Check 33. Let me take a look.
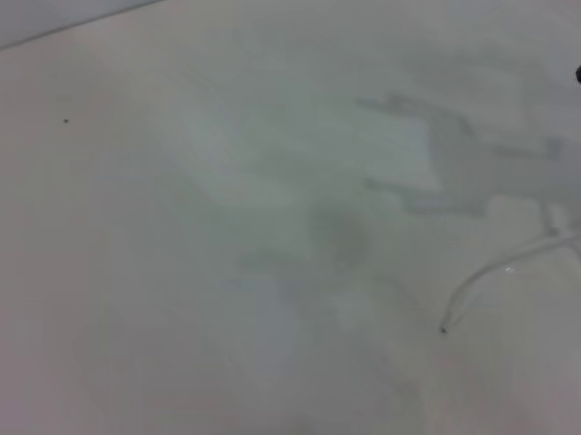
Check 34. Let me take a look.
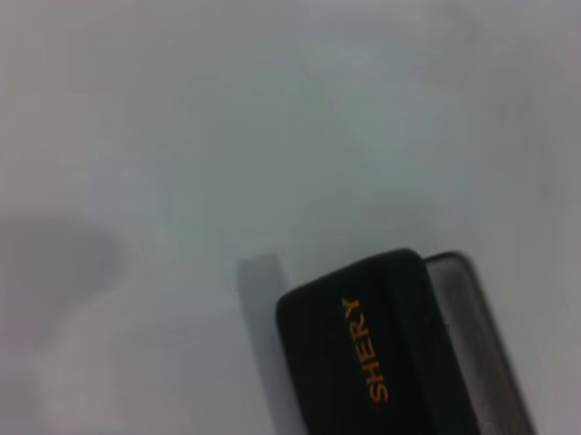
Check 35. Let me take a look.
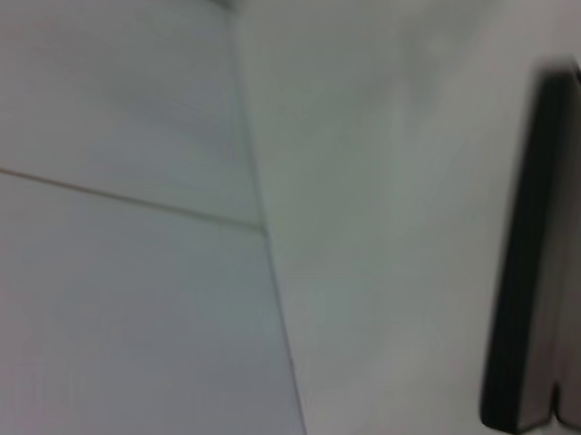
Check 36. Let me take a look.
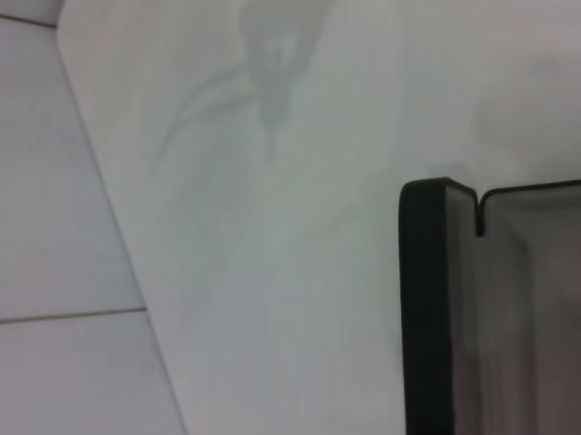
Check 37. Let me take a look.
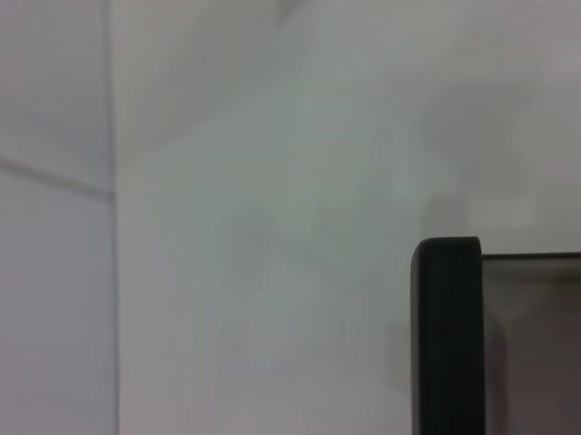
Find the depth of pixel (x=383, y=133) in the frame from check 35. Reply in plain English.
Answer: Its depth is about 45.0 cm.
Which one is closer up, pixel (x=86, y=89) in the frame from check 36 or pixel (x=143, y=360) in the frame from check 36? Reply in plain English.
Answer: Pixel (x=143, y=360) in the frame from check 36, by the look of it.
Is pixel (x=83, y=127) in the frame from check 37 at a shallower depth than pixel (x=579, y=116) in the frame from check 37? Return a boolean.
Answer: False
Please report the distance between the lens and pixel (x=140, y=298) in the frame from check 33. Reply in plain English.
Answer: Its depth is about 32.6 cm.
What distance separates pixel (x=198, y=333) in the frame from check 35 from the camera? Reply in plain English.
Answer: It's about 46.6 cm away.
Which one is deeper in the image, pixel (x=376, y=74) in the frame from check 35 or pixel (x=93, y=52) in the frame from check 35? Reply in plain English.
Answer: Pixel (x=93, y=52) in the frame from check 35 is further away.
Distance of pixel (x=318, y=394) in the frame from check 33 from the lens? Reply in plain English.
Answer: About 32.3 cm.
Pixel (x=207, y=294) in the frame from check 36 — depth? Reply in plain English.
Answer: I'd estimate 43.6 cm.
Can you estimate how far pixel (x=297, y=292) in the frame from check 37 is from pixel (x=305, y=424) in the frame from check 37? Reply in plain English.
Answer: Approximately 6.8 cm.
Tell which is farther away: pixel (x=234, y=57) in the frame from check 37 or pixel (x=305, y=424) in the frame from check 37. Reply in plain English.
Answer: Pixel (x=234, y=57) in the frame from check 37 is further away.
